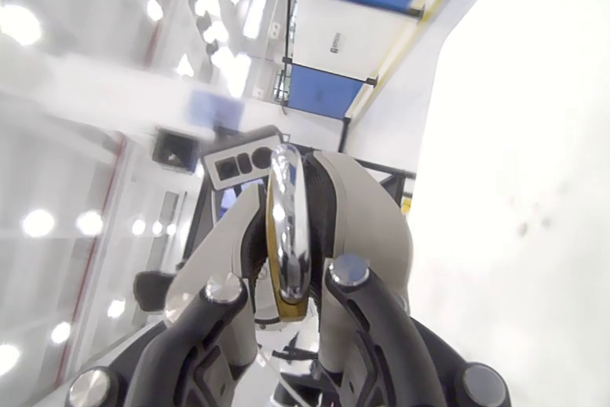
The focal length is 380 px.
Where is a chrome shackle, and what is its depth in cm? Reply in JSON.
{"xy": [286, 235], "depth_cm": 10.0}
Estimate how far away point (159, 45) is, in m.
4.359
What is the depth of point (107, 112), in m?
3.404
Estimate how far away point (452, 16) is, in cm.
238.7
